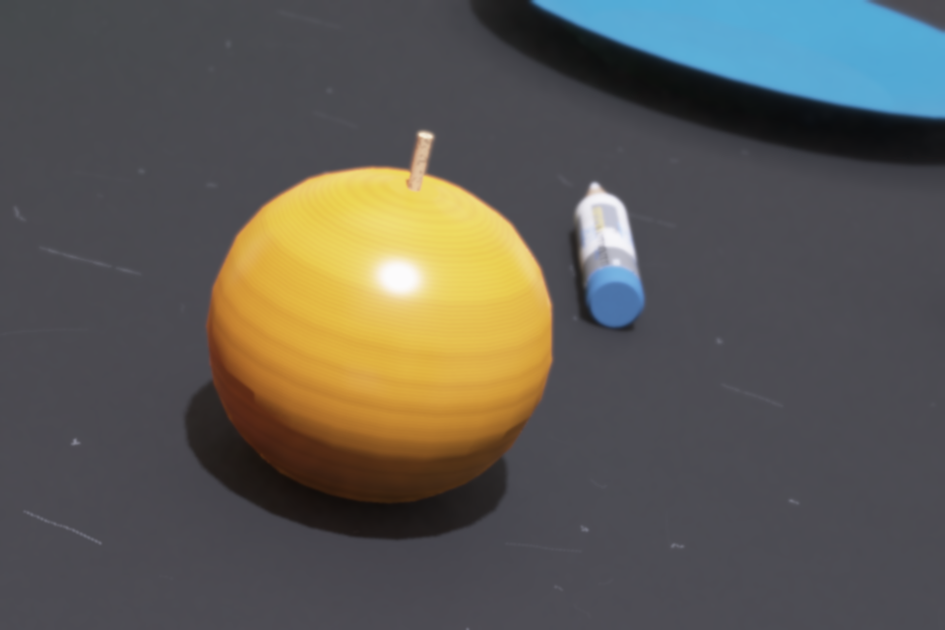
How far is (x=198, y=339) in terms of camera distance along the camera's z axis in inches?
14.13

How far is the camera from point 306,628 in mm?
273

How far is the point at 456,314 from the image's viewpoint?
28.4cm

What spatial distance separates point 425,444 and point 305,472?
0.023 metres

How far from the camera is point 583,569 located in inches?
12.18

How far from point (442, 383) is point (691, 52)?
427 millimetres

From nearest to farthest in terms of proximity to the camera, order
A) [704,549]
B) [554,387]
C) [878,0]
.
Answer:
[704,549] → [554,387] → [878,0]

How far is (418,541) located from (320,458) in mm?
28

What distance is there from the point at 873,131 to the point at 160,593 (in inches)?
17.50

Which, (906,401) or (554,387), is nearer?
(554,387)

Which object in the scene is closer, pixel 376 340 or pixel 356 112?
pixel 376 340

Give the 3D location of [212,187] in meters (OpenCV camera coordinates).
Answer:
(-0.068, -0.033, 0.440)

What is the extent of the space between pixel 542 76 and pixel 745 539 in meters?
0.311

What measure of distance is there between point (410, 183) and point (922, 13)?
26.42 inches

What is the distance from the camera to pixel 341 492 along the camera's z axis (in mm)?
300

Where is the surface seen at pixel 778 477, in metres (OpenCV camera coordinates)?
(0.066, 0.035, 0.361)

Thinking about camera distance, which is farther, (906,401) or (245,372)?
(906,401)

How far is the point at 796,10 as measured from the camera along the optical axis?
763 millimetres

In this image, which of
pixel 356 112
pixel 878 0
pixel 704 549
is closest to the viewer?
pixel 704 549

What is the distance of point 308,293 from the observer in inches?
11.13

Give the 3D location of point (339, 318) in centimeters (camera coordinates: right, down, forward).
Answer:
(-2.2, 0.1, 28.1)

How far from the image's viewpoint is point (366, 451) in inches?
11.29

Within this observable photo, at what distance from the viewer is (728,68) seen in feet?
2.207
